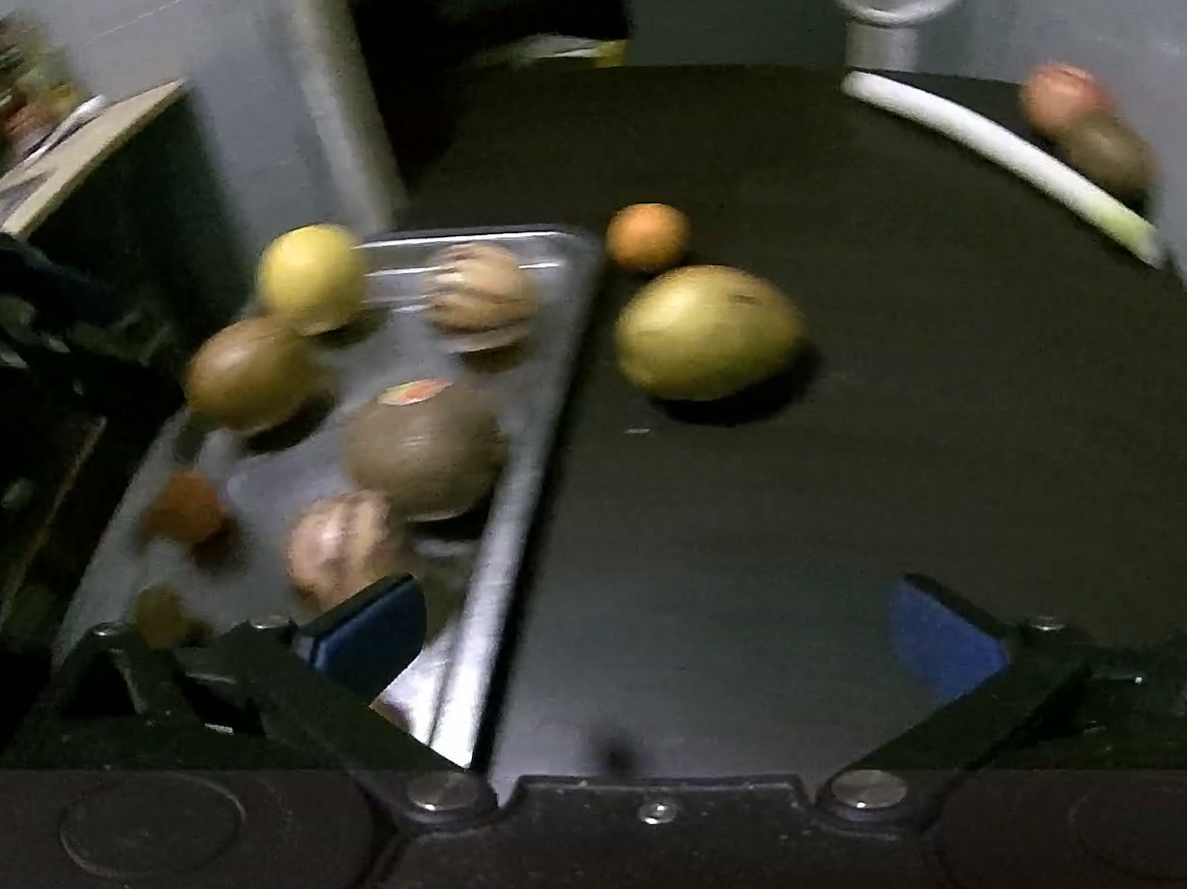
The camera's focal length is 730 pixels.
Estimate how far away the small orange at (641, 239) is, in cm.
37.8
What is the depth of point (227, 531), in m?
0.287
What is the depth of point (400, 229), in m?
0.437
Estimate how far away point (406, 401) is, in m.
0.258
